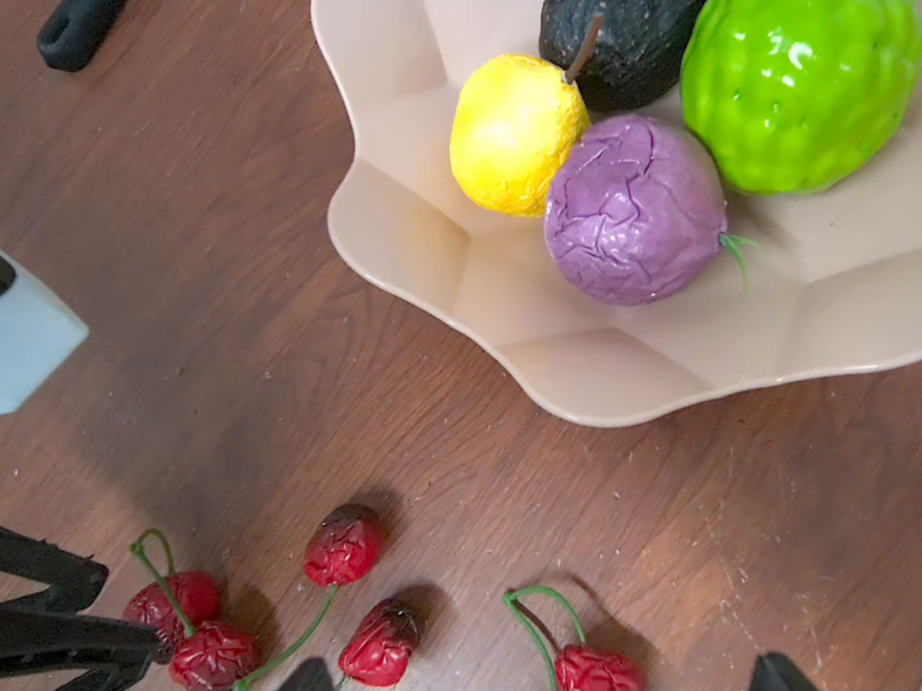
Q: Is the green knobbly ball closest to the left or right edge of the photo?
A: right
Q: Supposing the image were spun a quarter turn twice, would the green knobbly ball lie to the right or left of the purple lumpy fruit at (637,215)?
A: left
